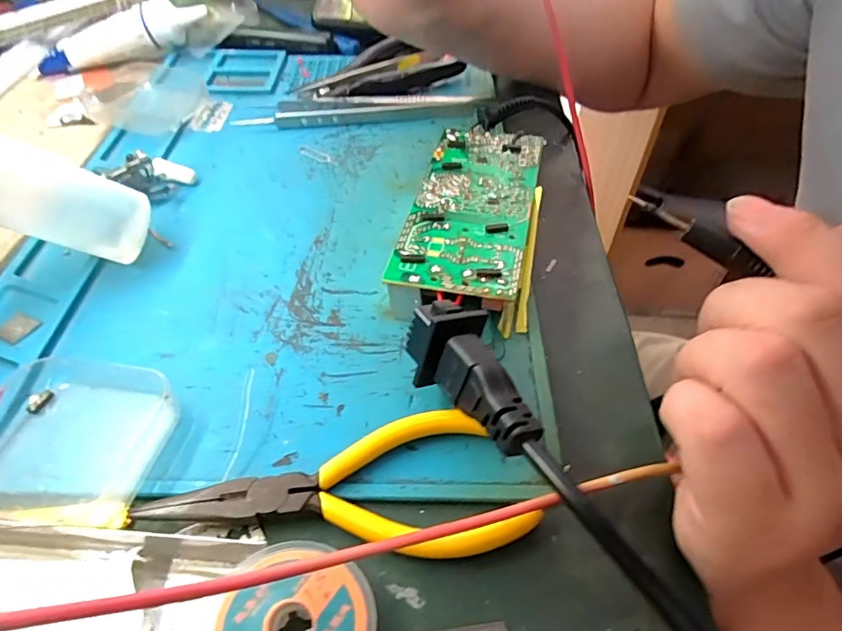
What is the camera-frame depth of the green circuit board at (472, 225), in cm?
25.6
